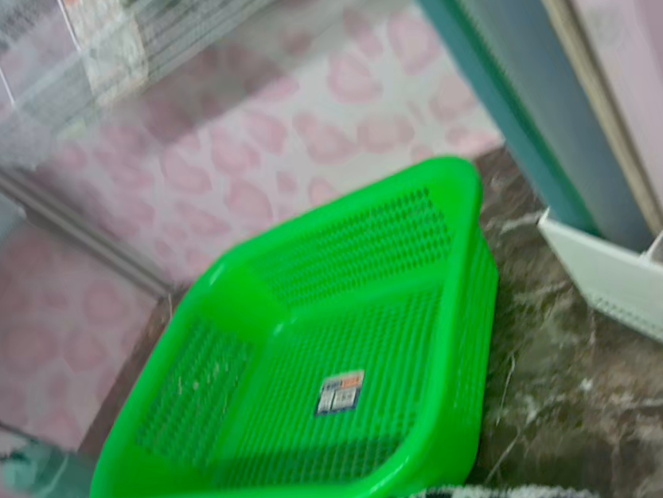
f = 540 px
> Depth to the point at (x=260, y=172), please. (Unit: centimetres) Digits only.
77.6
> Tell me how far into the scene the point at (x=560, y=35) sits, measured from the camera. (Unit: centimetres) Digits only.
24.8
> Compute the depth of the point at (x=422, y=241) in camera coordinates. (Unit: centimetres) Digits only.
49.1
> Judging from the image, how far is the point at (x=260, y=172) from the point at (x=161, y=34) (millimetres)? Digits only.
279
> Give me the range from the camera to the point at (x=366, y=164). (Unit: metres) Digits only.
0.701
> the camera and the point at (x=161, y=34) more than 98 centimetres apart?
no
